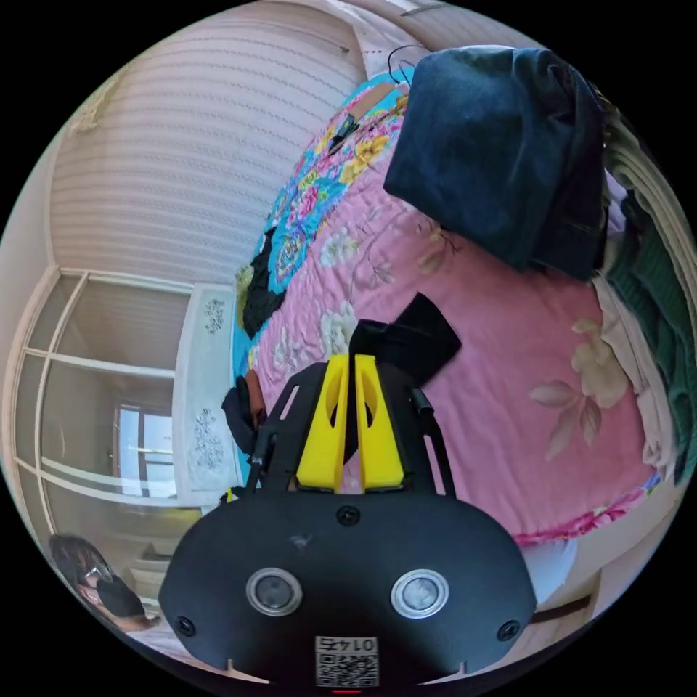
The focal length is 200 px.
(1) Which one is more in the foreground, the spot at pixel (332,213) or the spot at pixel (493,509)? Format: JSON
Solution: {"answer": "spot at pixel (493,509)"}
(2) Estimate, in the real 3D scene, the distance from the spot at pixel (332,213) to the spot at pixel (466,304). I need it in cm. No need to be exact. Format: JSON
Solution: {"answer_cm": 50}
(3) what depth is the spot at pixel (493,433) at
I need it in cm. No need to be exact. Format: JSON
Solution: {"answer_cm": 18}
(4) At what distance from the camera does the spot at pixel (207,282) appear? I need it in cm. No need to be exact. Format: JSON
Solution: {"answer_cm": 155}
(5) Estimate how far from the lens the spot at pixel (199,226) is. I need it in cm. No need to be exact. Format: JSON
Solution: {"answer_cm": 110}
